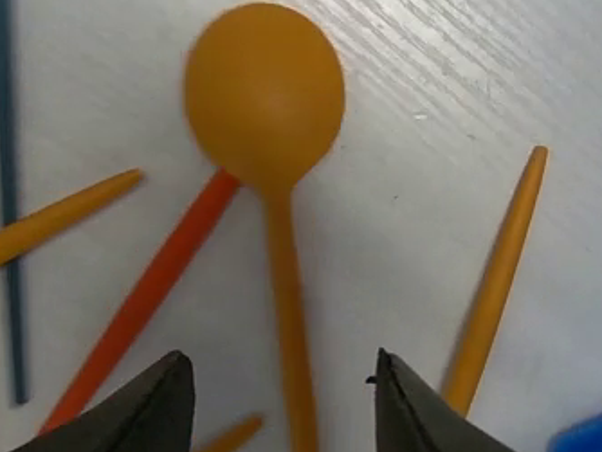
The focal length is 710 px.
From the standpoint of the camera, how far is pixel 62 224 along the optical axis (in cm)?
19.0

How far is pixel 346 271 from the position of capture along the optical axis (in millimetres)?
200

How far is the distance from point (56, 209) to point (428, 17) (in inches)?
4.29

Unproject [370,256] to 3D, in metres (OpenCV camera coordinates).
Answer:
(0.020, 0.009, 0.199)

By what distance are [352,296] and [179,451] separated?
0.277ft

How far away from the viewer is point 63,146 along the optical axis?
19.0 cm

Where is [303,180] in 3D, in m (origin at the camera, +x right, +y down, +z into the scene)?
(0.001, -0.012, 0.194)

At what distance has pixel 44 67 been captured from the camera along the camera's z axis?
185mm

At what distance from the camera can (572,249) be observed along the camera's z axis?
20.1 cm

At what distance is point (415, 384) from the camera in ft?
0.395

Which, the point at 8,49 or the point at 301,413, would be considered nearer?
the point at 8,49

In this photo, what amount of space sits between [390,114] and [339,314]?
2.27 inches

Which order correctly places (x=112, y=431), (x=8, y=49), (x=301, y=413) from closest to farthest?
1. (x=112, y=431)
2. (x=8, y=49)
3. (x=301, y=413)

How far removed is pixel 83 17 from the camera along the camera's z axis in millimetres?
183

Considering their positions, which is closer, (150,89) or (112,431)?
(112,431)

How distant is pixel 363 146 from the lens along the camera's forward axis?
0.633 ft

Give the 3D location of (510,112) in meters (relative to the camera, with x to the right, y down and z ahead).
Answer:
(0.057, -0.030, 0.192)

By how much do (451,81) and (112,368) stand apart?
4.89 inches

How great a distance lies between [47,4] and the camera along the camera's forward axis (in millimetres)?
182

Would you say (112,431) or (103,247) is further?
(103,247)

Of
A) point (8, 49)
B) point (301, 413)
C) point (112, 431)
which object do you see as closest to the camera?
point (112, 431)

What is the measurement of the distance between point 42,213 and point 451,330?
11.9 centimetres

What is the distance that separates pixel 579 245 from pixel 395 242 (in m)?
0.053
